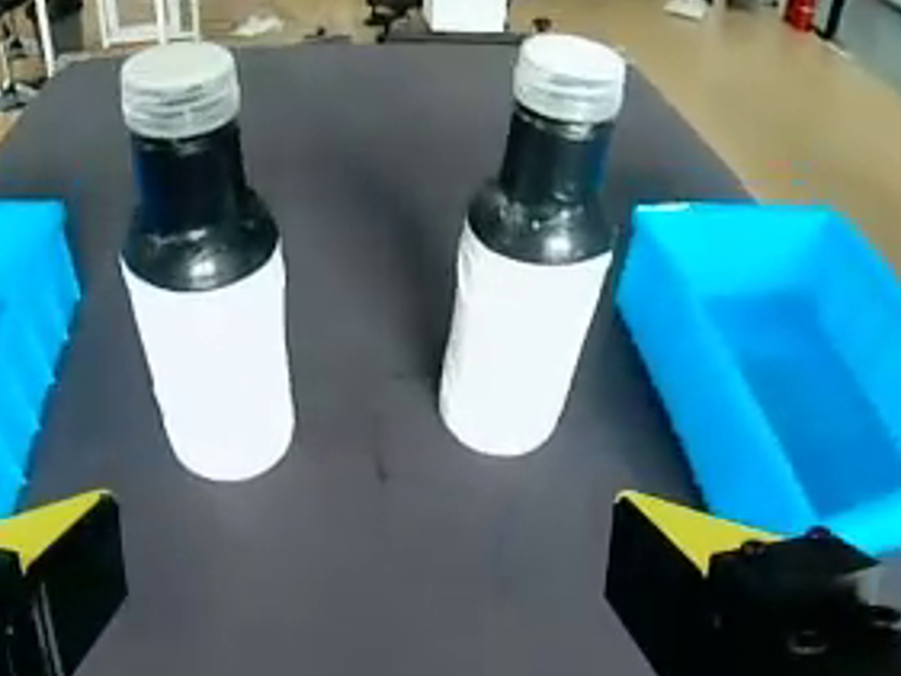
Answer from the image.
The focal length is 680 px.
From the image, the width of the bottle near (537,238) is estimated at 6 centimeters.
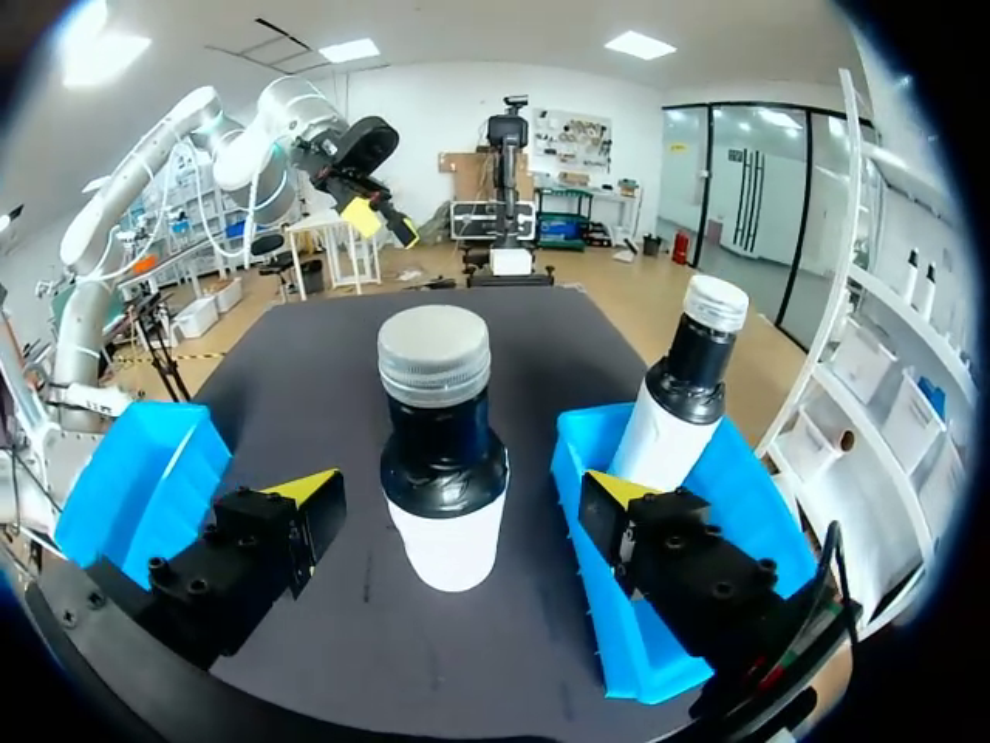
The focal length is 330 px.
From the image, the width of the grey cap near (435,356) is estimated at 4 centimeters.
